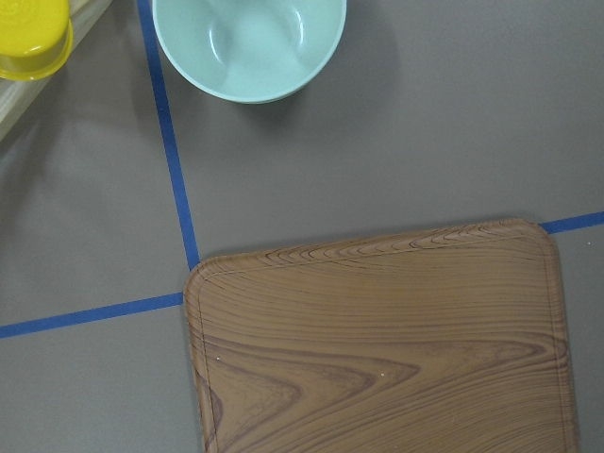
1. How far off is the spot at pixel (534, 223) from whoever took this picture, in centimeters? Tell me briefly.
Approximately 35.8 cm.
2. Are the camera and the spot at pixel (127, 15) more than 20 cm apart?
yes
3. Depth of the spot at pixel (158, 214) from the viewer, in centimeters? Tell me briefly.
Around 36.3 cm.
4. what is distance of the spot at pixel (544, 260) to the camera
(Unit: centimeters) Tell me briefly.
Depth: 34.8 cm.
